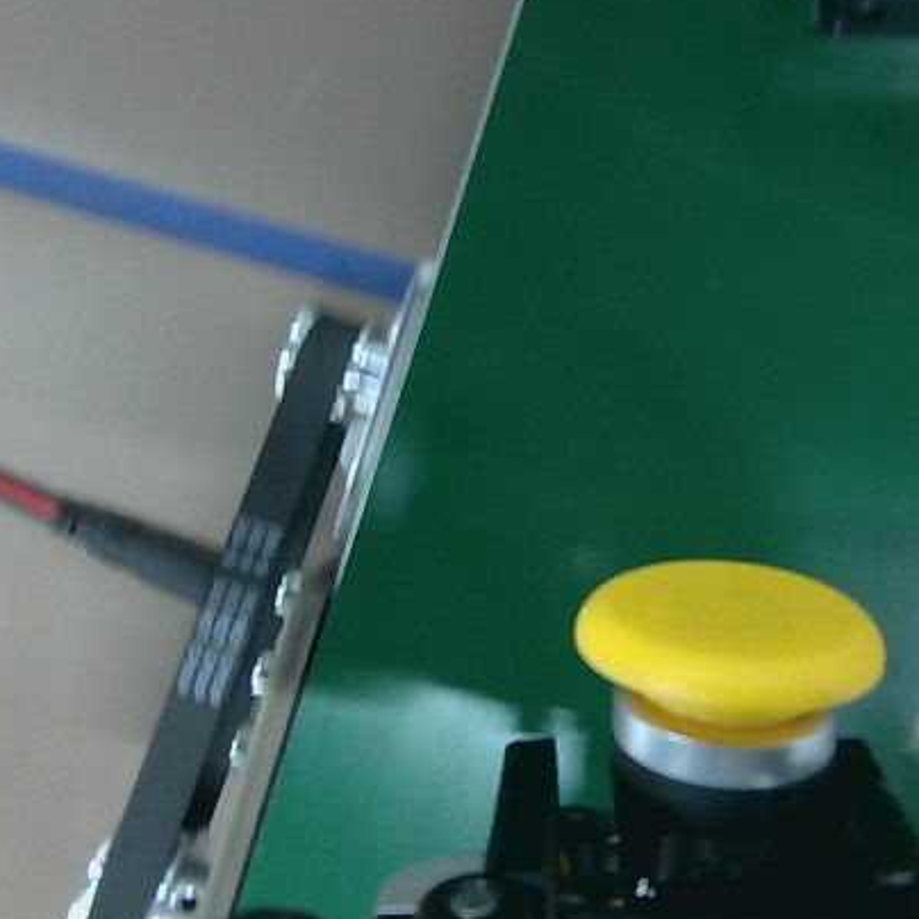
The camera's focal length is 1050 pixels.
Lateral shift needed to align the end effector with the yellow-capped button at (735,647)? 0.1 inches to the right
